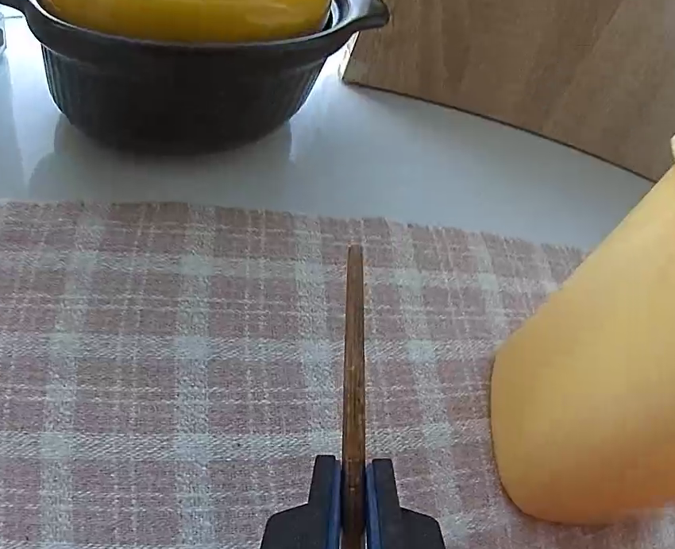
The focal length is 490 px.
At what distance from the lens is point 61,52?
0.540 ft

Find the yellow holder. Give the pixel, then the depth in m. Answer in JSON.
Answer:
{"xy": [649, 388], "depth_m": 0.116}

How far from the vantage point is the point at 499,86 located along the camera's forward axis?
0.336 m

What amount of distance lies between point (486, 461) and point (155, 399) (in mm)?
136

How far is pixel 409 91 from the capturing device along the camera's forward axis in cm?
33.2

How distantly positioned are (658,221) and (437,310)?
118 millimetres

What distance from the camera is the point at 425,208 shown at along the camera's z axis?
0.269 m

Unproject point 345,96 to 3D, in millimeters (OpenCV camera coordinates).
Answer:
(4, -119, 311)

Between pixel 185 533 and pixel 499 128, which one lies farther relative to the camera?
pixel 499 128

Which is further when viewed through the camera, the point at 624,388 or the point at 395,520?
the point at 624,388

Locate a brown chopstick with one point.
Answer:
(355, 340)

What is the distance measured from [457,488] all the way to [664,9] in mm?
379

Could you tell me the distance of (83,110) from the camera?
0.197 m

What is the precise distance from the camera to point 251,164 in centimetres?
24.6

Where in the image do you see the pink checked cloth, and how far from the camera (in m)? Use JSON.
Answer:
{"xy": [29, 404], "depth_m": 0.145}

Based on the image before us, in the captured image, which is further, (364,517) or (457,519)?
(457,519)

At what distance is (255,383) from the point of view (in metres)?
0.178

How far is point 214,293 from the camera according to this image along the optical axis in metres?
0.194

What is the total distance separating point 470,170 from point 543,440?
0.196m

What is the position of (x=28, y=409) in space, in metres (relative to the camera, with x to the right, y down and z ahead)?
(-0.111, 0.044, 0.144)
